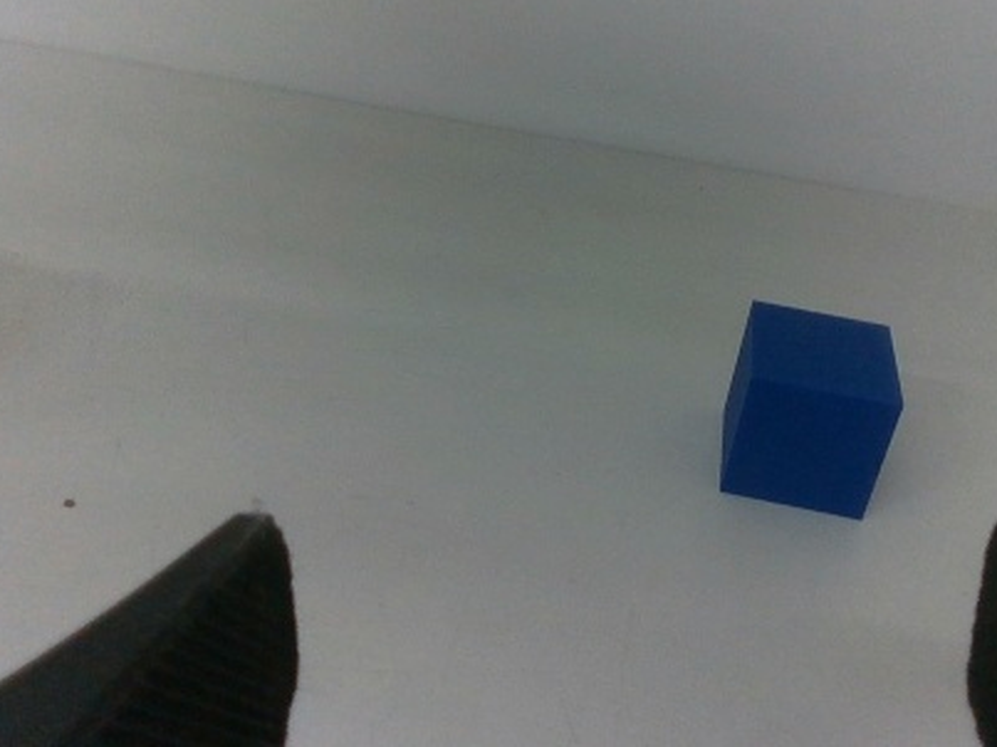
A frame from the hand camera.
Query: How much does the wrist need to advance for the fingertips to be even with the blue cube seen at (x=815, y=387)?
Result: Approx. 227 mm
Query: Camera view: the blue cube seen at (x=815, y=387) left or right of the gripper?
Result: Right
